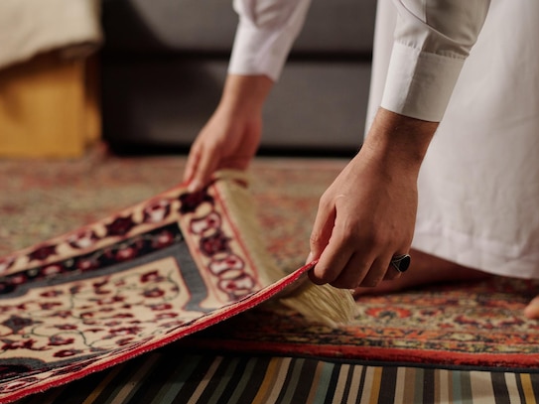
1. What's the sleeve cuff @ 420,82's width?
approximately 0.09 m
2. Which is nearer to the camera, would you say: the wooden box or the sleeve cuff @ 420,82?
the sleeve cuff
